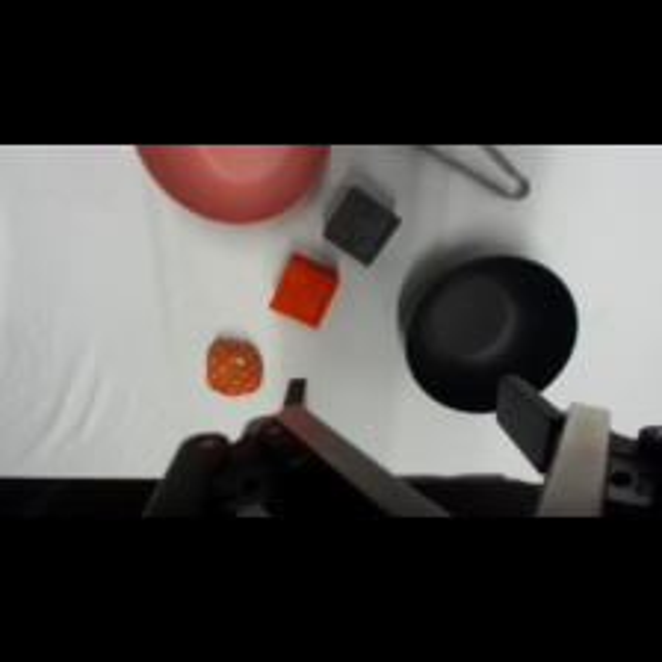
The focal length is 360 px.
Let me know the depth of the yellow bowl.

I'd need a view that shows the yellow bowl, and this one doesn't.

